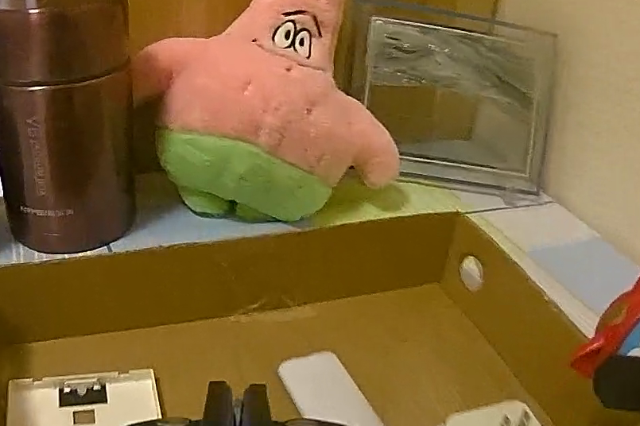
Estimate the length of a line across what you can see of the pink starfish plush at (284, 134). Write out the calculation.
True size ~ 17.6 cm
Opposite edges: (239, 16), (314, 210)
Apparent size = sqrt((314 - 239)**2 + (210 - 16)**2) = 208 px
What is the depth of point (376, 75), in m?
0.56
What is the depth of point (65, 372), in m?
0.34
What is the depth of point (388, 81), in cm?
55.9
